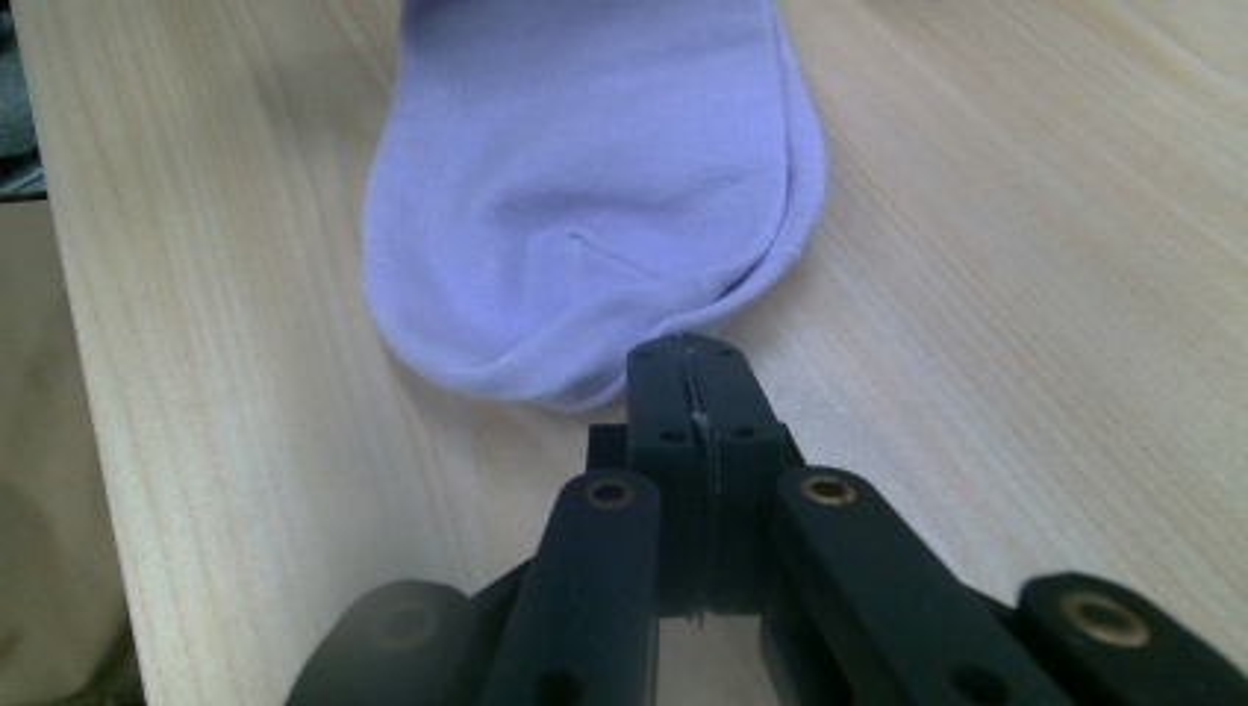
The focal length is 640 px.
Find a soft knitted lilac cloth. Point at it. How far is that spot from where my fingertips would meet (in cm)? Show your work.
Where the fingertips would meet: at (673, 389), depth ≈ 11.2 cm
Soft knitted lilac cloth: at (596, 183), depth ≈ 11.5 cm
Ahead = object depth - fingertip depth = 11.5 - 11.2 = 0.3 cm
Right of the fingertips ≈ -1.4 cm
Down from the fingertips ≈ -3.7 cm
Straight-line distance = √(ahead² + right² + down²) = √(0.3² + (-1.4)² + (-3.7)²) = 4.0 cm
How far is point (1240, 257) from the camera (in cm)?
11.1
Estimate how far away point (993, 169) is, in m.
0.123
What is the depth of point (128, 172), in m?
0.156
